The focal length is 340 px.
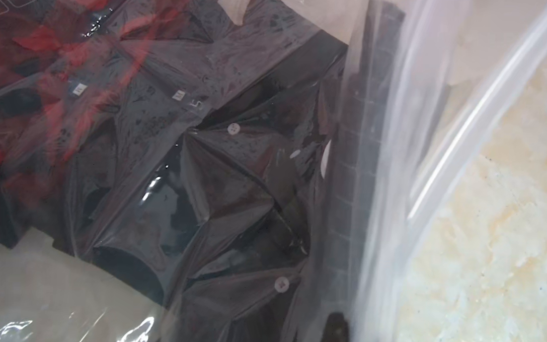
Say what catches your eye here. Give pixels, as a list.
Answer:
- folded black button-front shirt [226, 180]

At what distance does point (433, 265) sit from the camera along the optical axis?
32.2 centimetres

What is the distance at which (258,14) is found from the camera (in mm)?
388

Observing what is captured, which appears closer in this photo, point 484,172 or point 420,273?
point 420,273

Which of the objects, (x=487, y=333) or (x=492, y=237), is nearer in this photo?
(x=487, y=333)

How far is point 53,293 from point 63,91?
0.16 m

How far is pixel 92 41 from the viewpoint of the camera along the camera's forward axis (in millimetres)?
360

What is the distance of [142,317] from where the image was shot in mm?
319

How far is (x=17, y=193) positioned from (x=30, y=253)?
47mm

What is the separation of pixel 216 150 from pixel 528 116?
0.37 metres

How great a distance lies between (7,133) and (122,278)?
15.3 cm

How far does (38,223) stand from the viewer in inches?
13.05

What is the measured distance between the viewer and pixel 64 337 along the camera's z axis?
0.32m

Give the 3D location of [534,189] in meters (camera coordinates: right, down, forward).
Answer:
(0.298, 0.022, 0.338)

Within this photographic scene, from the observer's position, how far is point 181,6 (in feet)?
1.24

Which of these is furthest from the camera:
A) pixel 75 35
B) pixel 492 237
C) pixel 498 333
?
pixel 75 35

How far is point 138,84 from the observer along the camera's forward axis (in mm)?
345

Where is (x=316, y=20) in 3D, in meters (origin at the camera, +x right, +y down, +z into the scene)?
(0.054, -0.174, 0.402)
